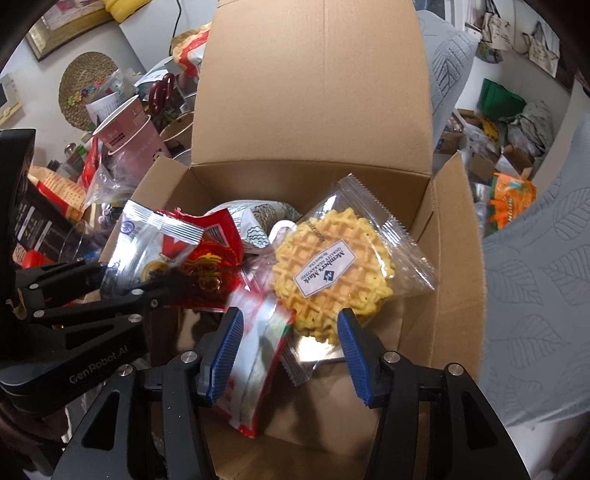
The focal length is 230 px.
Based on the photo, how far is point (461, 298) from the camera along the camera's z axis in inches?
3.42

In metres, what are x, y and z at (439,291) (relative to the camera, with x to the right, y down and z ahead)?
(0.086, 0.022, 0.110)

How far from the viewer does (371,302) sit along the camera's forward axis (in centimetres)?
12.6

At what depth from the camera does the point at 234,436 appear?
141 mm

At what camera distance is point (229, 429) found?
0.152 metres

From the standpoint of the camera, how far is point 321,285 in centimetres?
14.1

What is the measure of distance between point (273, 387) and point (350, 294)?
0.121 metres

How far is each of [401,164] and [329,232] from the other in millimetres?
79

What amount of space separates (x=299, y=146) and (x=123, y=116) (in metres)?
0.246

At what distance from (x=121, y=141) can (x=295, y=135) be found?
24.7cm

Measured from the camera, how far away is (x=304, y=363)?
14.8 cm

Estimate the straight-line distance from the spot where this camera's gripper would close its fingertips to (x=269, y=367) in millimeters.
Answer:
47

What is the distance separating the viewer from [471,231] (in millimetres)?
88

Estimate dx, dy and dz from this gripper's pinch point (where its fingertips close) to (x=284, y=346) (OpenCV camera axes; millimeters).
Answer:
(-5, 28, 19)

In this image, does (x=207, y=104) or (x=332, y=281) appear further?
(x=207, y=104)

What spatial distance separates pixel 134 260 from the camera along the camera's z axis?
121 millimetres

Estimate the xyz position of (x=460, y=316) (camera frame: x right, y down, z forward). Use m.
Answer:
(0.081, 0.031, 0.084)

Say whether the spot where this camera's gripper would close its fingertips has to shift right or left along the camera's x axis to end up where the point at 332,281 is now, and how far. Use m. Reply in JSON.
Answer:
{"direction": "right", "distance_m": 0.025}

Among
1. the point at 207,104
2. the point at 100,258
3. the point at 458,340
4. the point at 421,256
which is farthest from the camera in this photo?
the point at 207,104

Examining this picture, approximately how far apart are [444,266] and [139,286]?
180mm

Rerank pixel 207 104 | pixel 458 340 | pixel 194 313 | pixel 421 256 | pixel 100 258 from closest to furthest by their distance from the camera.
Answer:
pixel 458 340 → pixel 421 256 → pixel 100 258 → pixel 207 104 → pixel 194 313

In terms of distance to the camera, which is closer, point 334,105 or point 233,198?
point 334,105

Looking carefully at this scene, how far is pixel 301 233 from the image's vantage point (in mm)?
163

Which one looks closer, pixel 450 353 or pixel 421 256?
pixel 450 353

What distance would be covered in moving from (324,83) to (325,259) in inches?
5.58

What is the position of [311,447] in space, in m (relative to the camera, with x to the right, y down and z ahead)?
(0.019, 0.175, 0.148)

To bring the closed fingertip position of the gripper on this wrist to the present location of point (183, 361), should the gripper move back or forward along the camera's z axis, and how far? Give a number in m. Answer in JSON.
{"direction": "back", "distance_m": 0.059}
